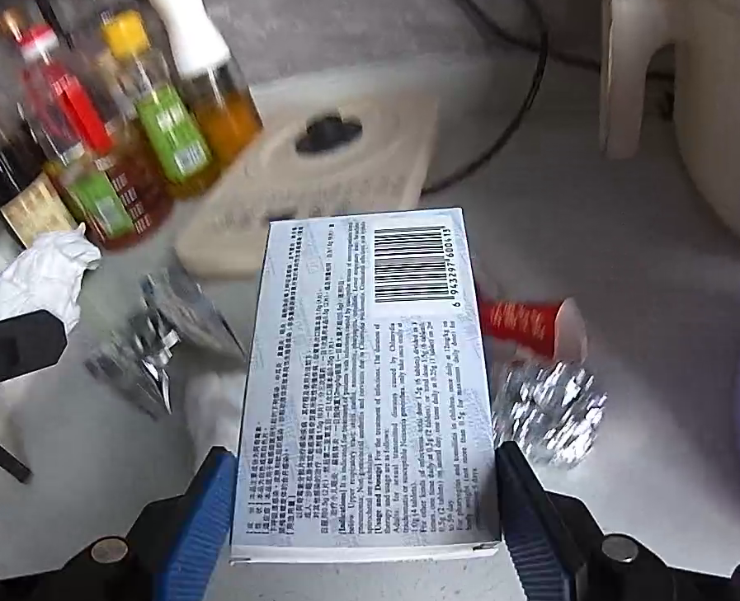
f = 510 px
How far away from the viewer does pixel (610, 274) sit? Round it. Don't use digits.
=> Ten inches.
What's the camera depth reading for pixel (463, 77)? Round it. Don't use digits.
=> Sixteen inches.
Of the two, pixel (365, 413) and pixel (652, 342), which is closest to the camera?
=> Pixel (365, 413).
Give me the range from the camera to pixel (249, 505). Round it. Don't use digits.
=> Four inches.
What is the direct line distance between pixel (365, 413) and pixel (16, 504)? Round it. Don't use digits.
=> Eleven inches.
I need the actual distance from pixel (249, 505) to pixel (463, 77), not the on-screen one. Round it. Don't use digits.
=> Sixteen inches.
